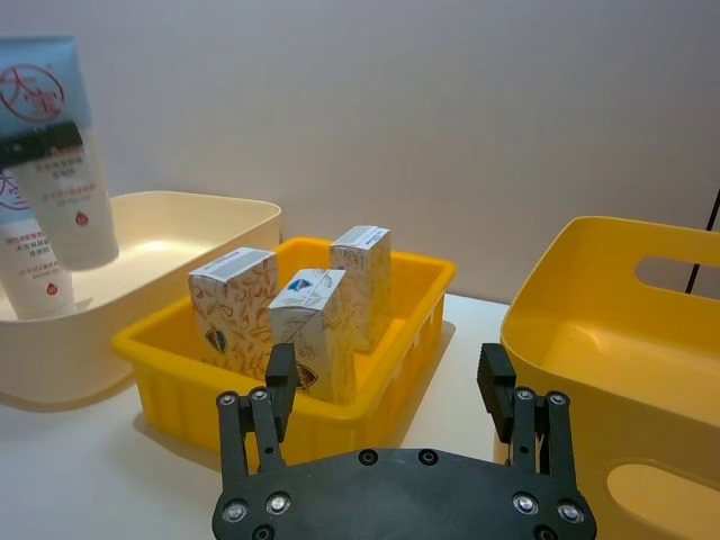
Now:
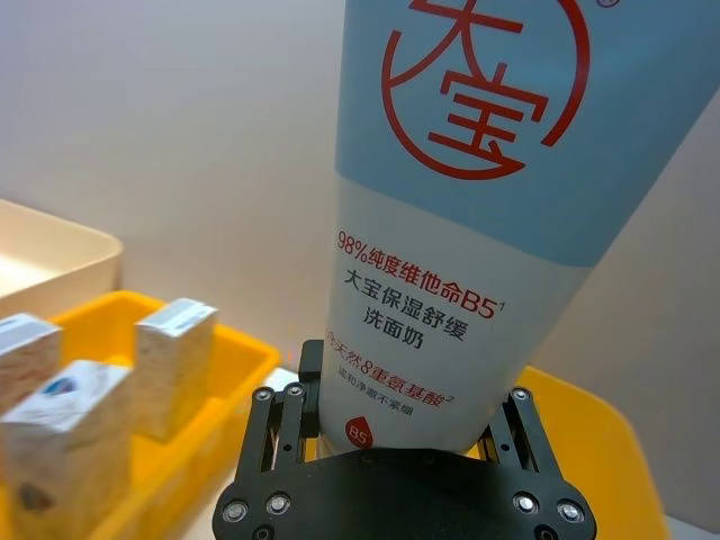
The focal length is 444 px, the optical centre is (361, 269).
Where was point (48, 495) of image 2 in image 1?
[311, 371]
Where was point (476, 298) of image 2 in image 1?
out of view
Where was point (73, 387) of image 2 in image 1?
[309, 283]
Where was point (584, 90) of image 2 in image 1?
out of view
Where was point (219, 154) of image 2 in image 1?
[356, 99]
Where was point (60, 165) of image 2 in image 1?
[217, 150]
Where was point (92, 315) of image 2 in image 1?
[280, 258]
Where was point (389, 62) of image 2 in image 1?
moved
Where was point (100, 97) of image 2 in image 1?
[242, 77]
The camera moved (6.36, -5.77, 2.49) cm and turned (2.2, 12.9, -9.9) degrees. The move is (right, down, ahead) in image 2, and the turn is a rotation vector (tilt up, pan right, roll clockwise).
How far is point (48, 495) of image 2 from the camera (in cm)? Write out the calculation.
In image 1: (311, 371)
Lens distortion: small
Without the rotation = (311, 371) rotated by (-2.2, -12.9, 9.9) degrees = (185, 376)
Parallax in x = 185 - 48 = 137 px
Pixels from centre = 185 - 361 = -176 px
Depth = (focal length · move right - pixels from centre · move ahead) / parallax = (444 · 6.36 - (-176) · 2.49) / 137 = (2823.84 - (-438.24)) / 137 = 3262.08 / 137 = 23.8 cm
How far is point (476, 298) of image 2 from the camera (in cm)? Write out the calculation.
In image 1: out of view, so can't triangulate
Depth ≈ 9.4 cm
